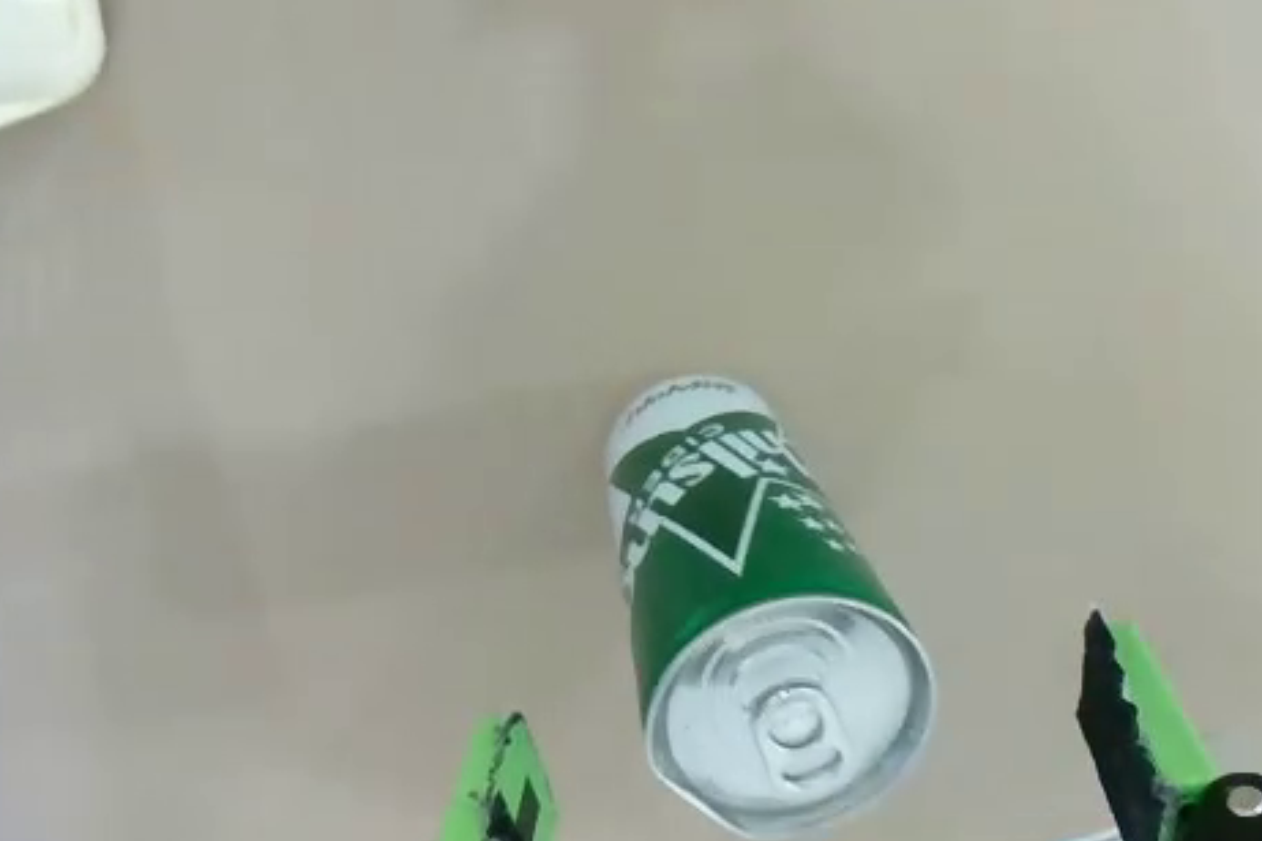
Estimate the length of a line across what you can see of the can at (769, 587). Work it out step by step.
Real size ≈ 4.6 cm
Endpoints: (637, 673), (848, 537)
Size in pixels = √((848 − 637)² + (673 − 537)²) = 251 px
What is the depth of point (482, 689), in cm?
30.3
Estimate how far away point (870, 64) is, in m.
0.257
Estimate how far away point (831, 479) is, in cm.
30.0
